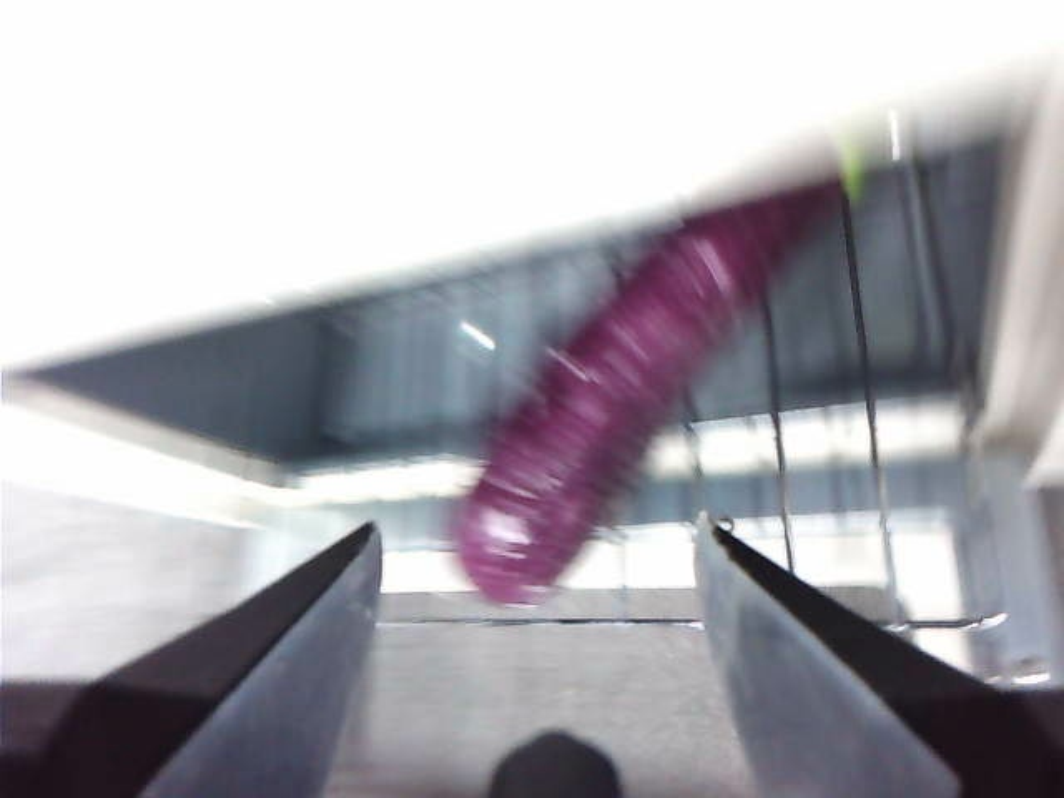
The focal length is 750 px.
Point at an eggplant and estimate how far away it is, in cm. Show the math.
Position in the image: (605, 391)
Opposite edges: (578, 326), (679, 400)
Size in the image = √((679 − 578)² + (400 − 326)²) = 125 px
Real size ≈ 3.2 cm
Depth = focal length × real size ÷ size in the image = 750 × 3.2 ÷ 125 = 19.2 cm
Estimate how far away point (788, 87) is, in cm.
8.3
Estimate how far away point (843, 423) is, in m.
0.228
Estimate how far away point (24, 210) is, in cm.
14.5
